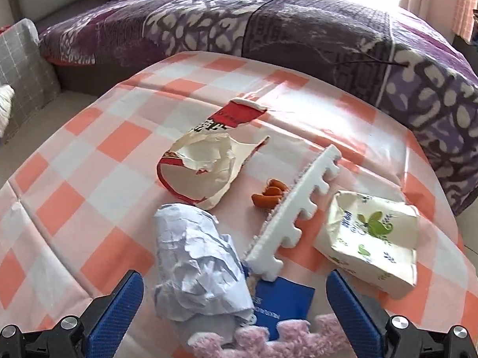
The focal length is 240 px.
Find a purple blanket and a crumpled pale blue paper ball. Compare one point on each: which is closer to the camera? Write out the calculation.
Purple blanket: pixel (315, 30), depth: about 31.2 cm
Crumpled pale blue paper ball: pixel (196, 265), depth: about 11.9 cm
Depths: 11.9 < 31.2
Closer to the camera: crumpled pale blue paper ball
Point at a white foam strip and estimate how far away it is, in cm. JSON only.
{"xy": [295, 207], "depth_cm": 17.4}
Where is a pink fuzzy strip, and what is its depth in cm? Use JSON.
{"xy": [268, 348], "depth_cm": 11.5}
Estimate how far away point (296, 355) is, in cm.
11.8
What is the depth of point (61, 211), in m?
0.215
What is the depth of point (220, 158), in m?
0.194
